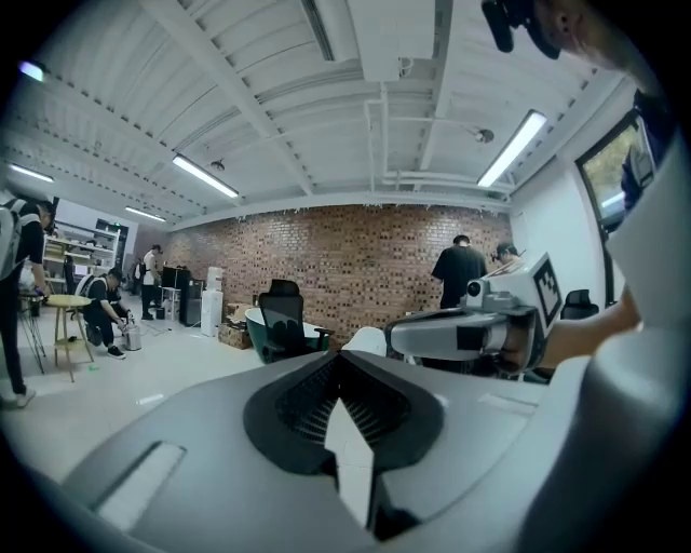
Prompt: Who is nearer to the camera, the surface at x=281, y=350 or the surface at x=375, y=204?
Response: surface at x=281, y=350

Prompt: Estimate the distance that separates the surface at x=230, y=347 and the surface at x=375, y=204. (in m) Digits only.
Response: 3.24

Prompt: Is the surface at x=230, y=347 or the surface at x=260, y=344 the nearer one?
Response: surface at x=260, y=344

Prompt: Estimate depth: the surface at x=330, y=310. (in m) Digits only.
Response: 2.39

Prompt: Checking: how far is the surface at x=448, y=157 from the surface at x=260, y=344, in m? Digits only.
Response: 3.46

